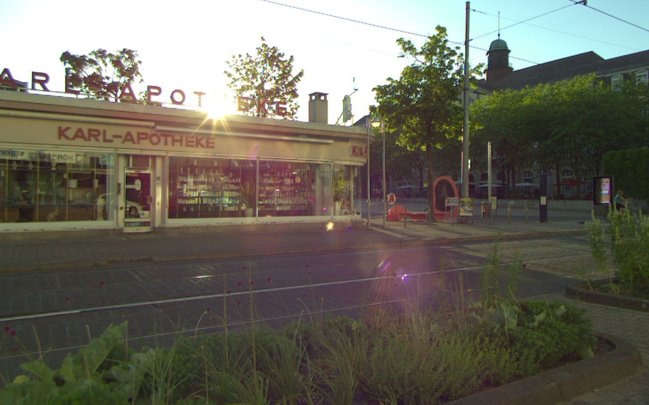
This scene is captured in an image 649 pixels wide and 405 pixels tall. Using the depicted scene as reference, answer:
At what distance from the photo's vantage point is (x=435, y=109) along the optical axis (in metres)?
21.6

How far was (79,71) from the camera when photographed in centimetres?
2631

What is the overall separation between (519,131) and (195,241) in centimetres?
4358

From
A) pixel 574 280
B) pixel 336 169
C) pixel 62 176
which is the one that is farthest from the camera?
pixel 336 169

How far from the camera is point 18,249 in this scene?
10125 millimetres

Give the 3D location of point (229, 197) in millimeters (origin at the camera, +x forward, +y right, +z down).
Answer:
(28907, -6170, -303)

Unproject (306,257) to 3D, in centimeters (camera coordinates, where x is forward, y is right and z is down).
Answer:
(1013, -40, 117)

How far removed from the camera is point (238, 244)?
12282 mm

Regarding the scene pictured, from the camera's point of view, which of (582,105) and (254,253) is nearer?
(254,253)

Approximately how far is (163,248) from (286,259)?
3.59 meters

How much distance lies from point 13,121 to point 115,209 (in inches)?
147

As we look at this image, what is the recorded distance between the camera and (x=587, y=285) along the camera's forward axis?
678 centimetres

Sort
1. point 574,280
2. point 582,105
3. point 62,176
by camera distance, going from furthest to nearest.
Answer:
point 582,105 > point 62,176 > point 574,280

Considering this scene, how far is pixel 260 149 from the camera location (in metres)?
16.7

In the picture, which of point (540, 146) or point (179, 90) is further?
point (540, 146)

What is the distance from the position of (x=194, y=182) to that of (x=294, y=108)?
15.6m

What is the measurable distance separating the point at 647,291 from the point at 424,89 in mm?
17172

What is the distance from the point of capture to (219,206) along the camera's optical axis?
93.8 feet

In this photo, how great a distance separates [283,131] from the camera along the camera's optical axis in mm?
17267

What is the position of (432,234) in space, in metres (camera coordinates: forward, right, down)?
(16.32, 3.80, 1.06)

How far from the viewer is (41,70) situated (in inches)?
497

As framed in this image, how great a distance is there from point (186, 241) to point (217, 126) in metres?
4.88

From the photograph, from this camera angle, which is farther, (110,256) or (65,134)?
(65,134)
